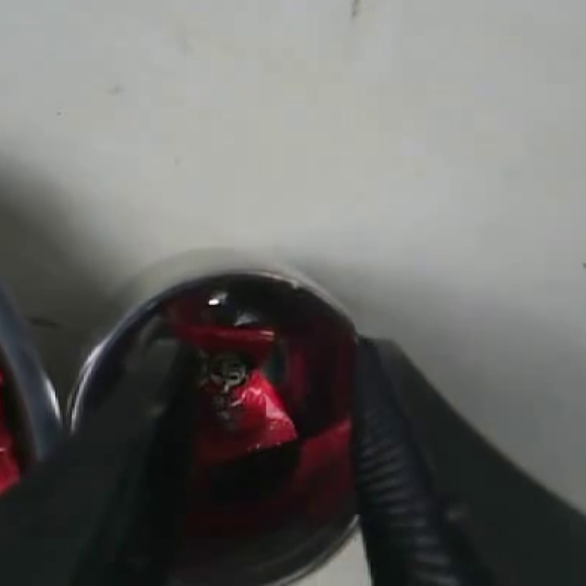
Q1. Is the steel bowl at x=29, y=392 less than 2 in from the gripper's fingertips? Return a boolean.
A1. False

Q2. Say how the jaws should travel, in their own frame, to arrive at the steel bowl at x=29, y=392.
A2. 2.4 in left, then 1.5 in down, then 2.2 in forward

